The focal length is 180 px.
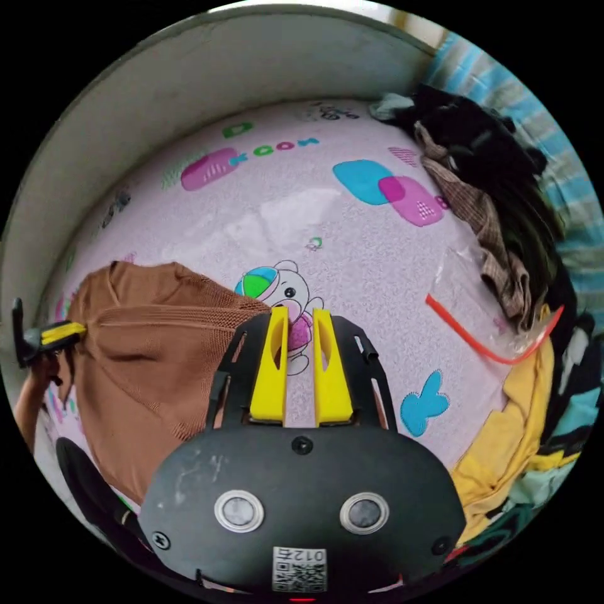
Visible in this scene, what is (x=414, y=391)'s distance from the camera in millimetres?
209

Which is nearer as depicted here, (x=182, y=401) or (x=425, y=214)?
(x=182, y=401)

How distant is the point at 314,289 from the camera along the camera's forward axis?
235mm

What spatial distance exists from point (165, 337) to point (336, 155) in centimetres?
47.0

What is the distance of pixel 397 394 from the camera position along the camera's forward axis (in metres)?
0.208

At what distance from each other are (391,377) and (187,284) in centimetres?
32.0

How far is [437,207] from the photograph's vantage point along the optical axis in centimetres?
27.8

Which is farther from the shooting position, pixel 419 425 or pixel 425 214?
pixel 425 214

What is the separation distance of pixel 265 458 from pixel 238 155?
18.97 inches

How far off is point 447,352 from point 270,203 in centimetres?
37.6

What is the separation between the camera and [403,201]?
0.274 m

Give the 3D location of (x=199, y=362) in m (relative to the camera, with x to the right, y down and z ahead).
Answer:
(-0.142, 0.075, 0.210)

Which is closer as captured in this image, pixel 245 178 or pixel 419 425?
pixel 419 425

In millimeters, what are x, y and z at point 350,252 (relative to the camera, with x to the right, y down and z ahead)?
(70, -80, 247)

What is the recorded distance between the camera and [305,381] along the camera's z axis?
21.3 cm

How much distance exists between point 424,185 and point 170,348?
58.5 cm

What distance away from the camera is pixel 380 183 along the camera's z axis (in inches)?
11.06

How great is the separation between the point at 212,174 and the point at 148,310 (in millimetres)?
297

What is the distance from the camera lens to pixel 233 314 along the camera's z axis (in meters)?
0.212

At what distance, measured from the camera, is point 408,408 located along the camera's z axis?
20.4 centimetres

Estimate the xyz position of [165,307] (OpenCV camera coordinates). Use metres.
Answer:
(-0.210, 0.000, 0.221)
